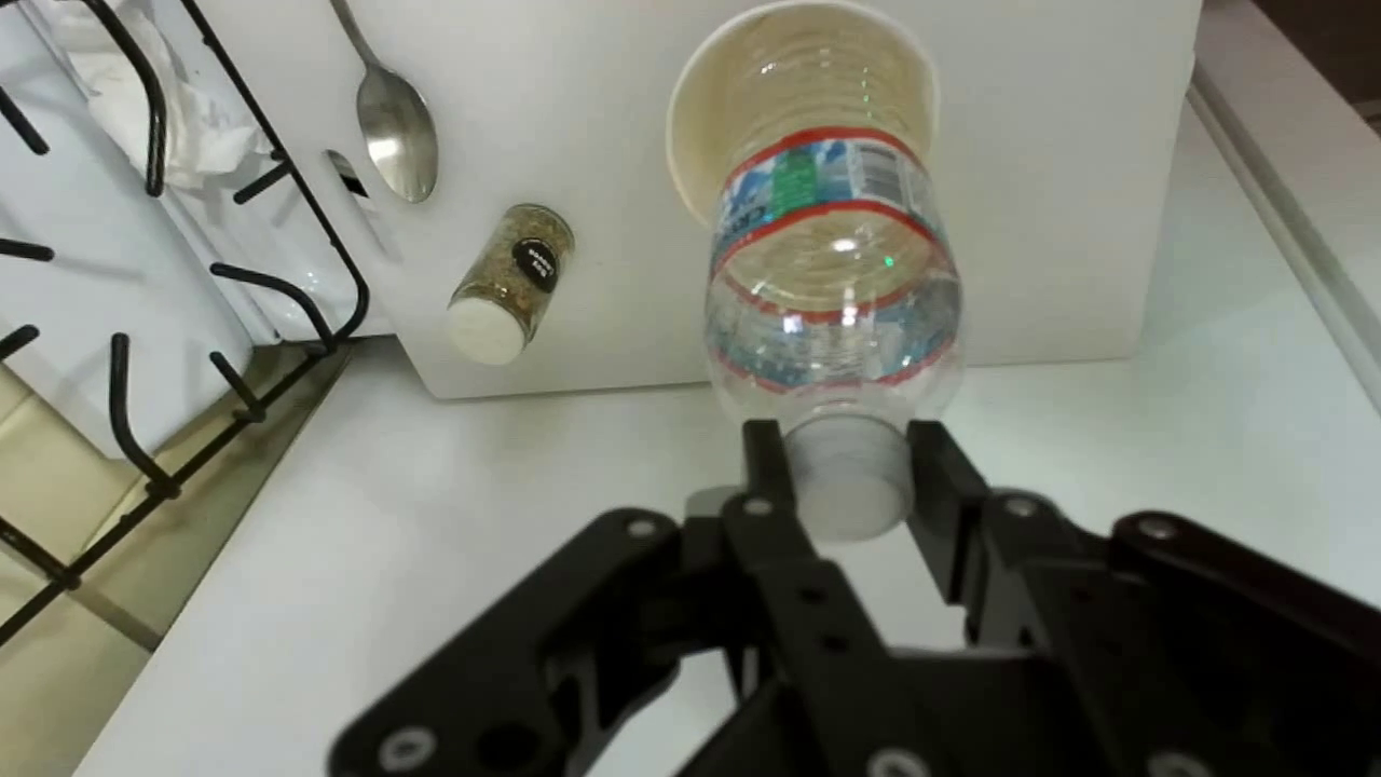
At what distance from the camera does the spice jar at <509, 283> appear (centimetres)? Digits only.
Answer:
38.1
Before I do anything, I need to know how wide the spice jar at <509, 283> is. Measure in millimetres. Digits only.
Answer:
40
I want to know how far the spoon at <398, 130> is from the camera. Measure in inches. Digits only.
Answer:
15.5
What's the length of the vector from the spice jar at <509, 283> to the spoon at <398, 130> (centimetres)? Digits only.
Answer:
9.9
